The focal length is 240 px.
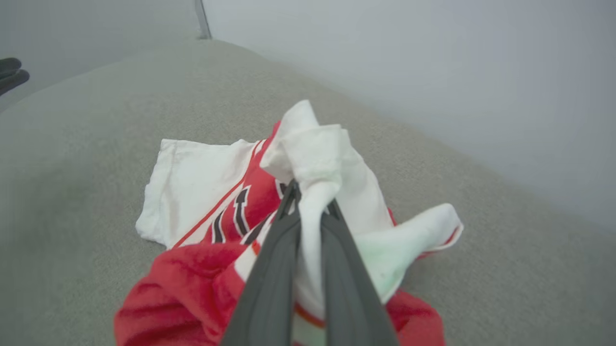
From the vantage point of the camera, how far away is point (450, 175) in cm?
28.1

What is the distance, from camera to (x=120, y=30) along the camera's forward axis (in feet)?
2.575

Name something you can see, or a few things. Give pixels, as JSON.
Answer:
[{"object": "garment", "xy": [313, 158]}]

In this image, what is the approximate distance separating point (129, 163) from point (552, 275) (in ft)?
1.476

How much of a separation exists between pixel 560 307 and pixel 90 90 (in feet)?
2.234

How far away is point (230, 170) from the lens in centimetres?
25.9

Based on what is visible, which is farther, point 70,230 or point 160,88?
point 160,88

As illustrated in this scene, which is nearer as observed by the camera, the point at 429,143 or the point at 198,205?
the point at 198,205

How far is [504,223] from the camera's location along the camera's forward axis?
0.767ft

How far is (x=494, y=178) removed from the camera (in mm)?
285

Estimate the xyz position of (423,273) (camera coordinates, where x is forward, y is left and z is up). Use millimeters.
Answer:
(193, -98, -86)

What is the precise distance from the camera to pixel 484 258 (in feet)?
0.672

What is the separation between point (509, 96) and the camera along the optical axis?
0.376 metres

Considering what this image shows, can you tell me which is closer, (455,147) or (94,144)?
(94,144)

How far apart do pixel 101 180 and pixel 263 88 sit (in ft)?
0.874

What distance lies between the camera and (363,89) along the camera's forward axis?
55.4 cm

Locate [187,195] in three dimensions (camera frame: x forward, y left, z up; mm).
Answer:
(241, 122, -26)

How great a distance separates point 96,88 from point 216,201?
37.4 cm
